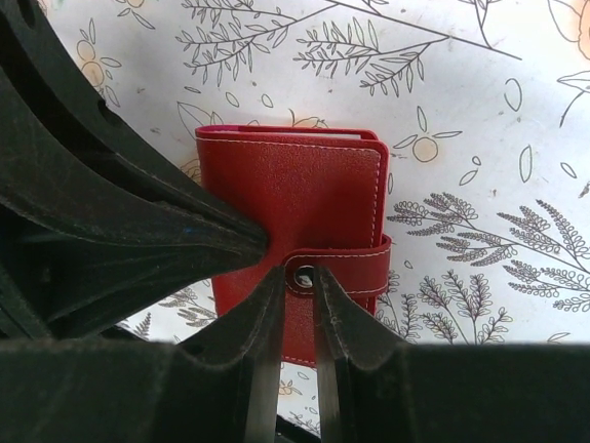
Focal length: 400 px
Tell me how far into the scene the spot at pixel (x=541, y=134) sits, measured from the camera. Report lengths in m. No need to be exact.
0.13
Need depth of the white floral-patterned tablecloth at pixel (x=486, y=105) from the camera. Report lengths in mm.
137
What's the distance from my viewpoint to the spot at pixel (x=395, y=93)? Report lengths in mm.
146
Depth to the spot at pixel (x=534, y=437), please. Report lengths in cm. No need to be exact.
3
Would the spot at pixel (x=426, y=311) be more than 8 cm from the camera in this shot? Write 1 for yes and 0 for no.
1
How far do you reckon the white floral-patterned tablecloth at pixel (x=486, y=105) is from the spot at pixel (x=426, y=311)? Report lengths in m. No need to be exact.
0.09
